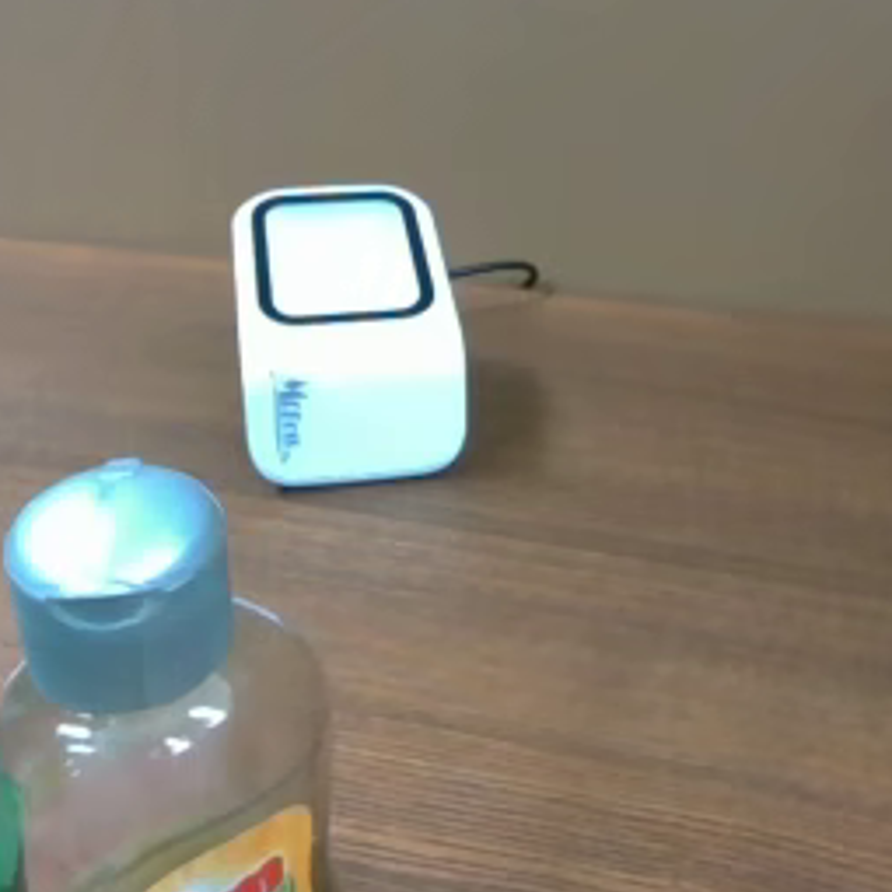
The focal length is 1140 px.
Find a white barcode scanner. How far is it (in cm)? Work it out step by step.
Location: (348, 320)
Edges: (239, 342), (458, 325)
Size in the image = √((458 - 239)² + (342 - 325)²) = 220 px
Actual size ≈ 8.9 cm
Distance from the camera = focal length × actual size / size in the image = 1140 × 8.9 / 220 = 46.1 cm
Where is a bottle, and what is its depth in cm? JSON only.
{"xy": [152, 764], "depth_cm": 16.9}
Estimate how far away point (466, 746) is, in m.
0.343
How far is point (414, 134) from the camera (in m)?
0.636
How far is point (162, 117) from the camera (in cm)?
66.3
